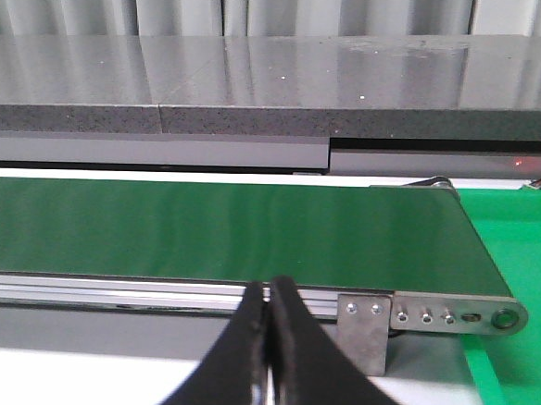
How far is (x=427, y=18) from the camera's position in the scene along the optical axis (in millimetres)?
1116

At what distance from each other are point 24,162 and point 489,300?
0.62 meters

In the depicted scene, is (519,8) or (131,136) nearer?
(131,136)

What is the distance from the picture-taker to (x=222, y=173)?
628 mm

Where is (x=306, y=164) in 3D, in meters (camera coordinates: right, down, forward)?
(0.048, -0.052, 0.616)

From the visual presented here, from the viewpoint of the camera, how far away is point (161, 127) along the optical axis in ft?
1.95

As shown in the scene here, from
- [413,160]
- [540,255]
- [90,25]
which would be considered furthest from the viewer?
[90,25]

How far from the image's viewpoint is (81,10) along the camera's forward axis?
118.1 centimetres

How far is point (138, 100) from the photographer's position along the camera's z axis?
60.6 centimetres

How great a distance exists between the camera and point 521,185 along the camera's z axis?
1.888 feet

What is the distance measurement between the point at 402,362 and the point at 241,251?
0.14 m

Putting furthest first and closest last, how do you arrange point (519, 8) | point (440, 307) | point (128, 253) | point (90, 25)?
point (90, 25) > point (519, 8) > point (128, 253) > point (440, 307)

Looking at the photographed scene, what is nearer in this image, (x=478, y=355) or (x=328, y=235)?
(x=478, y=355)

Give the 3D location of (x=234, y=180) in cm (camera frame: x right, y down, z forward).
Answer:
(-4.7, -2.9, 60.4)

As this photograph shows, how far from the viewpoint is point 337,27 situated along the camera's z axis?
111.0 cm

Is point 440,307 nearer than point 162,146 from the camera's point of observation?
Yes

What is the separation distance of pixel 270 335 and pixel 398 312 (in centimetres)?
22.4

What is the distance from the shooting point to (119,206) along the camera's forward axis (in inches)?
15.66

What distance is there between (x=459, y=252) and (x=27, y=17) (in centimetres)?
129.3

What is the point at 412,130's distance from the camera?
0.56m

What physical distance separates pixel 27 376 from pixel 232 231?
0.18m

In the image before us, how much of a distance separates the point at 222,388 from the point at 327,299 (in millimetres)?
237

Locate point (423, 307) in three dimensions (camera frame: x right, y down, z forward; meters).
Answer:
(0.096, 0.066, 0.290)
